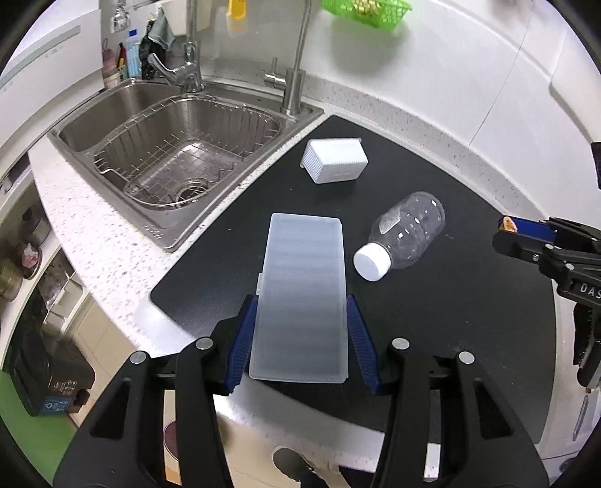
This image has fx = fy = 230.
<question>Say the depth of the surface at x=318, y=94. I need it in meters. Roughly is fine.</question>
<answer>I'd say 0.43 m.</answer>
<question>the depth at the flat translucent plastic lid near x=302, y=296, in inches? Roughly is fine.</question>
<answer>Roughly 5 in from the viewpoint.</answer>
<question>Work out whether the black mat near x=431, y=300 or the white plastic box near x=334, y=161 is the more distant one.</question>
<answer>The farther one is the white plastic box.</answer>
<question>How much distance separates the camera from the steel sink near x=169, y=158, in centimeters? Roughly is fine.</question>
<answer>47 cm, roughly.</answer>
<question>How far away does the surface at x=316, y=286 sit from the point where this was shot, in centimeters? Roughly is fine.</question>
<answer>The camera is 13 cm from the surface at x=316, y=286.</answer>
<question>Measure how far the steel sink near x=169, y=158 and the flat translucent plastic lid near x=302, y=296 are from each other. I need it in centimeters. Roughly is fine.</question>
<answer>Around 53 cm, point to point.</answer>
